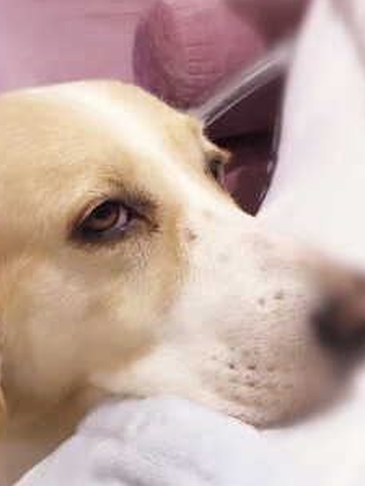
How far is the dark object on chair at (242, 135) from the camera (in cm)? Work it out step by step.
Edge pixels: (282, 40), (256, 211)
True span ≈ 10.4 cm
Span in the image = sqrt((282 - 256)^2 + (211 - 40)^2) = 173 px
Focal length ≈ 690 px
Distance = focal length * true span / span in the image = 690 * 10.4 / 173 = 41.5 cm
